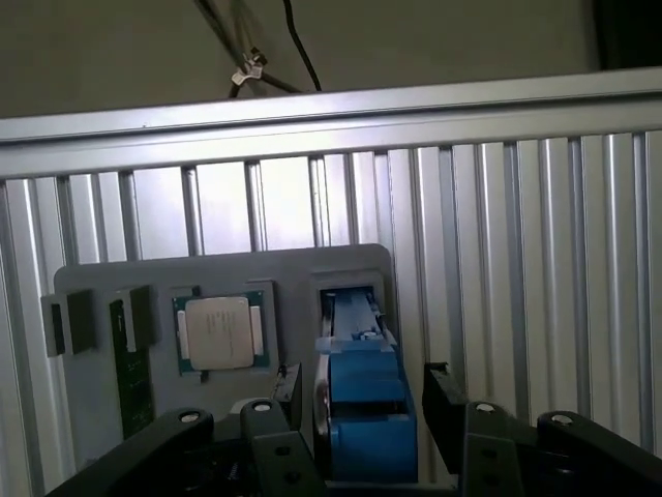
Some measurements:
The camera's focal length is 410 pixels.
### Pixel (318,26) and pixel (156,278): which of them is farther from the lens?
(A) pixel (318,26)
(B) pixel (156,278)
A

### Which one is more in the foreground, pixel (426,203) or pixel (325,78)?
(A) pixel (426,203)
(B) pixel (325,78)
A

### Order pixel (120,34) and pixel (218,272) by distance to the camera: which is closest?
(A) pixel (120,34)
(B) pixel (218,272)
B

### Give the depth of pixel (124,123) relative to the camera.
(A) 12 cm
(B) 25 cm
B

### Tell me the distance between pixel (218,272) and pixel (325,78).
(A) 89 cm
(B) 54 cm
A

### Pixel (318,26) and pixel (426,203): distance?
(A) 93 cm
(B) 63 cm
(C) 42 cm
A

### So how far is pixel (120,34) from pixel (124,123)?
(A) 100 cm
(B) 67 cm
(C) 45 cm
A

